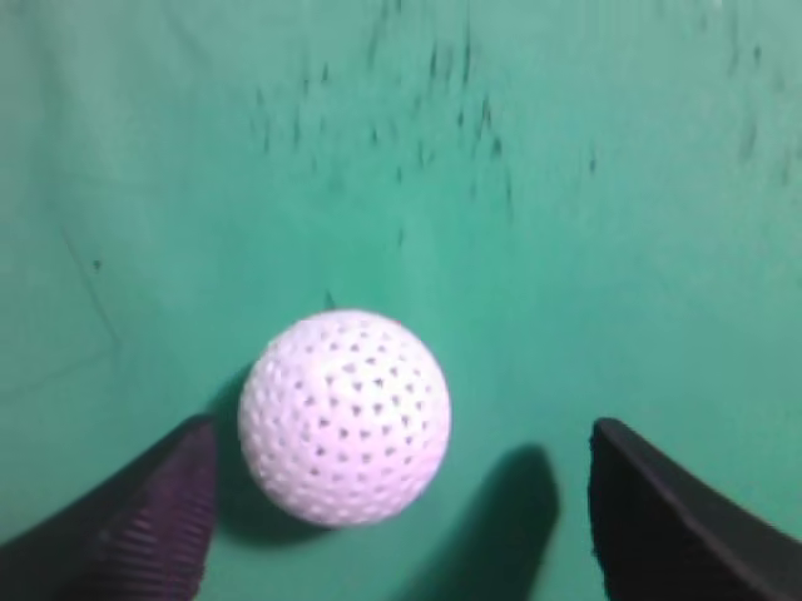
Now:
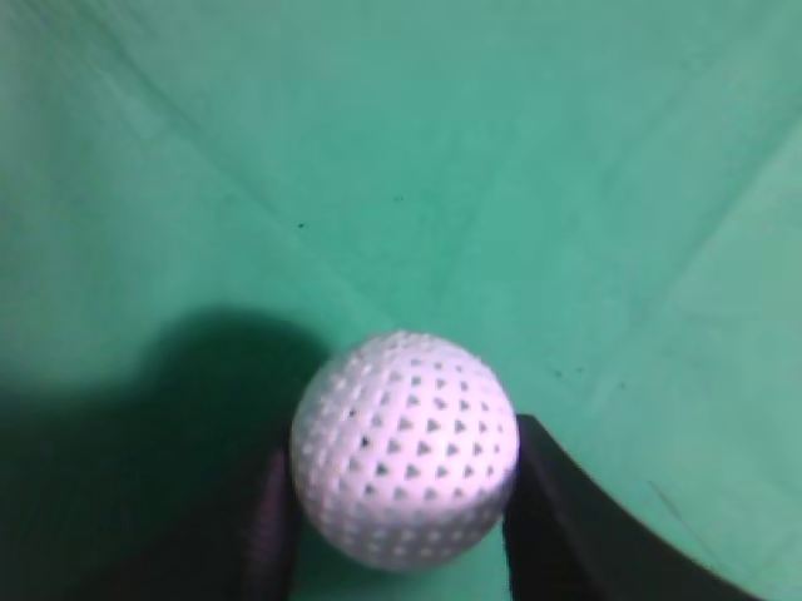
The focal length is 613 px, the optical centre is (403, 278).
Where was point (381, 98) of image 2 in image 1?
out of view
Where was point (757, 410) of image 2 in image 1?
out of view
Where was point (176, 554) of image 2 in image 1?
on the gripper
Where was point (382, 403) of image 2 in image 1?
moved
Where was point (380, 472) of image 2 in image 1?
moved
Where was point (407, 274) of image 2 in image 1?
out of view
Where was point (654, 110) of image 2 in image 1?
out of view
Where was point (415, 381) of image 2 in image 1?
moved
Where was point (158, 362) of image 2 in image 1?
out of view
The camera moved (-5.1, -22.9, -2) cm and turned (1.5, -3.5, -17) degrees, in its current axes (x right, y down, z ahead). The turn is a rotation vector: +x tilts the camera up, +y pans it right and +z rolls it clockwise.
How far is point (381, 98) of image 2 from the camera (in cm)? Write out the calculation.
In image 1: out of view, so can't triangulate
Depth ~ 17.8 cm
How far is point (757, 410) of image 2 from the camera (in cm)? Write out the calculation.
In image 1: out of view, so can't triangulate
Depth ~ 16.6 cm
